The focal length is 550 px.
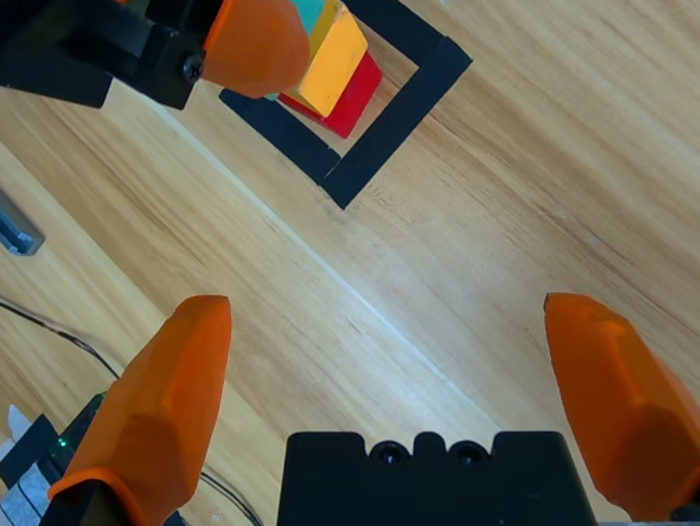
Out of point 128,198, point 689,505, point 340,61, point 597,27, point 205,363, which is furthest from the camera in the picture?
point 128,198

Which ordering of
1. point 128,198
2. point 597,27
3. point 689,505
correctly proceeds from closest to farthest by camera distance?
1. point 689,505
2. point 597,27
3. point 128,198

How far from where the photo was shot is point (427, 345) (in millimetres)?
284

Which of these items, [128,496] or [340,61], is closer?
[128,496]

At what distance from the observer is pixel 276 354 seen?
0.308 m

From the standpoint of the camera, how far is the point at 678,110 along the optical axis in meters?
0.254

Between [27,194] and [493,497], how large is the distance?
1.221ft

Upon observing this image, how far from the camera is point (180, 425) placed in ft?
0.323

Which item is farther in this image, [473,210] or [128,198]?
[128,198]

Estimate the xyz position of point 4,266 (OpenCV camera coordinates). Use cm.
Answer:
(-22.6, 0.2, 36.1)

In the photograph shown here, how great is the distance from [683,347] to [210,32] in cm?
24.5

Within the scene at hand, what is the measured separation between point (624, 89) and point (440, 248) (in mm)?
117

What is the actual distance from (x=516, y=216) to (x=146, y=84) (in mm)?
204

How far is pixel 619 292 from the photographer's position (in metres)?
0.259

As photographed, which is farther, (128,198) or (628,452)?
(128,198)

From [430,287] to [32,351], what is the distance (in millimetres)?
260

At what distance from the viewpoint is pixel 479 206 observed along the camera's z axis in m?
0.279

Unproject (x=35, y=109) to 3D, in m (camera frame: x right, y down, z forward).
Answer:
(-0.201, -0.098, 0.356)

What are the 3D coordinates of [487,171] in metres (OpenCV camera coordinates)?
(0.070, -0.046, 0.278)

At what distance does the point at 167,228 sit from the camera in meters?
0.328

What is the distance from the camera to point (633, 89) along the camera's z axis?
0.852ft

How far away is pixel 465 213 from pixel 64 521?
0.237m

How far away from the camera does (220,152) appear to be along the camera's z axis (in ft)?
1.049
